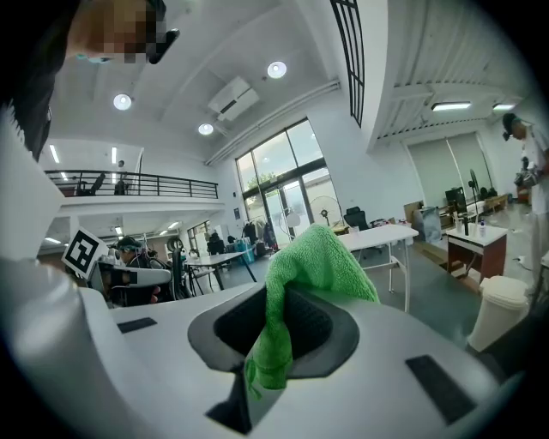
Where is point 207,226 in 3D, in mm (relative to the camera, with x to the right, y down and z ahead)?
(-3562, 388, 6373)

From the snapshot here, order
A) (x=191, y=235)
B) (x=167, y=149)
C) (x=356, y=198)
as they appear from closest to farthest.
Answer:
(x=356, y=198) → (x=167, y=149) → (x=191, y=235)

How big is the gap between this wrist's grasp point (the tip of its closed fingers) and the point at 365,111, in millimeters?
3426

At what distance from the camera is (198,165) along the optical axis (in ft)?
16.743

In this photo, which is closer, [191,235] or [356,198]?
[356,198]

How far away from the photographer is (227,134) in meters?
4.735

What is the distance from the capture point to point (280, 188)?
462.0 cm

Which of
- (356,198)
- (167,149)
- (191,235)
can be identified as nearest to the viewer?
(356,198)

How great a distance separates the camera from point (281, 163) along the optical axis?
4.561 m

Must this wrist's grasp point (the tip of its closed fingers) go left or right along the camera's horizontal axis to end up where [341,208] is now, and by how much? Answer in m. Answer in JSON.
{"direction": "right", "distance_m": 1.914}

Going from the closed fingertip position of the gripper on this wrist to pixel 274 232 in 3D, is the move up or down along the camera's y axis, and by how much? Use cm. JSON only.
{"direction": "down", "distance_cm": 45.0}

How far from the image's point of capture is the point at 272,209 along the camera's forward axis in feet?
15.874

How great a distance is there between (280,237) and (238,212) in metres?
1.999

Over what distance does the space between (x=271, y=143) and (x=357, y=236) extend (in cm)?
492.3

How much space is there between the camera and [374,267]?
94.3cm

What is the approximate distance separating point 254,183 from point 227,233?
2430mm

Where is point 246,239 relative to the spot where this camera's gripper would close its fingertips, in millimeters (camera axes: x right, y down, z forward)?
(-943, 625, 4154)

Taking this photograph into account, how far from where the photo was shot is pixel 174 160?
4140 millimetres

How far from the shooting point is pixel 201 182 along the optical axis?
16.669ft

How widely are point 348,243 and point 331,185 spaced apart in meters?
3.333

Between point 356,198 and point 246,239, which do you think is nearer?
point 356,198

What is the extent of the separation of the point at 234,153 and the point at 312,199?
392.8cm

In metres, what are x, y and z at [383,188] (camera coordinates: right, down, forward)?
(2.864, -0.830, 2.825)

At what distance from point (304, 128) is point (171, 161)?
17.008ft

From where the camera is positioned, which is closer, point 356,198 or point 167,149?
point 356,198

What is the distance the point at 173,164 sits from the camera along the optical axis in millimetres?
4105

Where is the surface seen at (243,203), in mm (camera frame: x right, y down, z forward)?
(-1325, -658, 5300)
